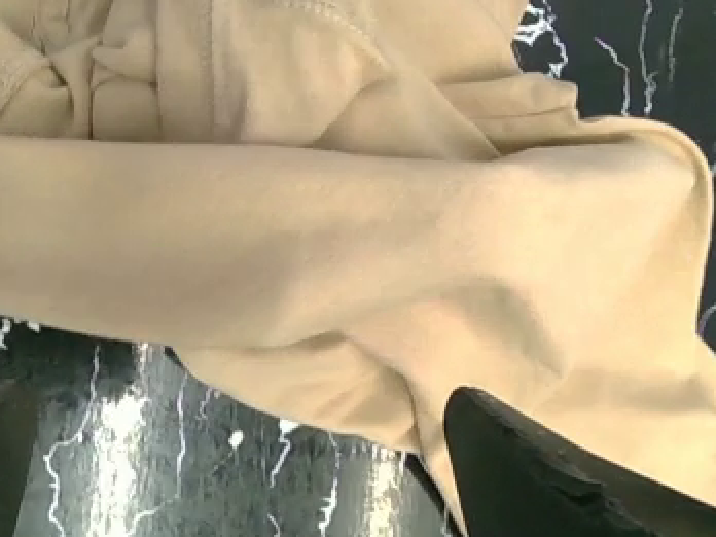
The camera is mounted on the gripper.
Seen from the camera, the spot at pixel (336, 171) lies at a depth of 210 millimeters.
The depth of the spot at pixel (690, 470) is 340 millimeters.
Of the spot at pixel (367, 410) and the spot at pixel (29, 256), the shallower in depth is the spot at pixel (29, 256).
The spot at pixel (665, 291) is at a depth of 322 millimeters.
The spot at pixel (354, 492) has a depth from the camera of 310 millimeters.
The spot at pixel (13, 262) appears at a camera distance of 200 millimeters.
